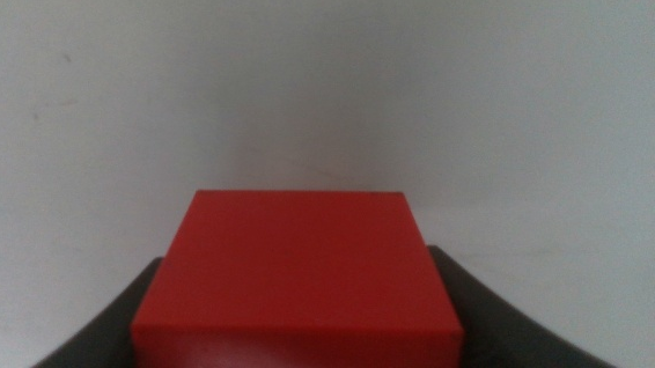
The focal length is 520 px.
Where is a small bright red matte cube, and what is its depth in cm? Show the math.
Position in the image: (299, 286)
Endpoints: (154, 279), (440, 279)
Size in the image = 440 - 154 = 286 px
Physical size: about 5.4 cm
Distance = focal length * physical size / size in the image = 520 * 5.4 / 286 = 9.8 cm
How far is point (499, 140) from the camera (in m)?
0.161
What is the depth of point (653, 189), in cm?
16.6
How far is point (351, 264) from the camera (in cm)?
10.6
